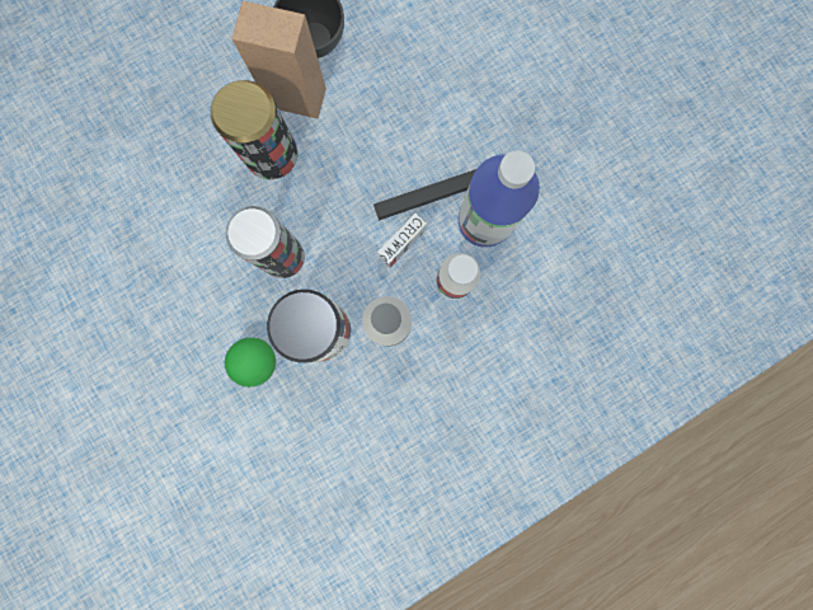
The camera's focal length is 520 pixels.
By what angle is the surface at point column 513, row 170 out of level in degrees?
0 degrees.
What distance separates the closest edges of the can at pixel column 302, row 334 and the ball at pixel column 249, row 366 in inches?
0.7 inches.
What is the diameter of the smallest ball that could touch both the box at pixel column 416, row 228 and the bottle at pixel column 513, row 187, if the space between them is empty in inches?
1.6 inches.
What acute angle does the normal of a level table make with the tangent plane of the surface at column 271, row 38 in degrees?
90 degrees.
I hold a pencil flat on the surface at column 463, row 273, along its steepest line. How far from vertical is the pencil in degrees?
90 degrees.
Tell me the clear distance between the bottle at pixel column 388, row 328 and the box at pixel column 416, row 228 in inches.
1.7 inches.
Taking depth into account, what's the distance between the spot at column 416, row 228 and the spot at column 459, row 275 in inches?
3.7 inches.
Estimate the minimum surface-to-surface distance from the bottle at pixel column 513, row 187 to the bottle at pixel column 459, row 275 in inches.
1.1 inches.
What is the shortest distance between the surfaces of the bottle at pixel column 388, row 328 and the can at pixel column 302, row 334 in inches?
0.8 inches.
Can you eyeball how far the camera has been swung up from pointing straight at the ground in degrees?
5 degrees.
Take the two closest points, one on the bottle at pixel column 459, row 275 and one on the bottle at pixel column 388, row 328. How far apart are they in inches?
1.8 inches.
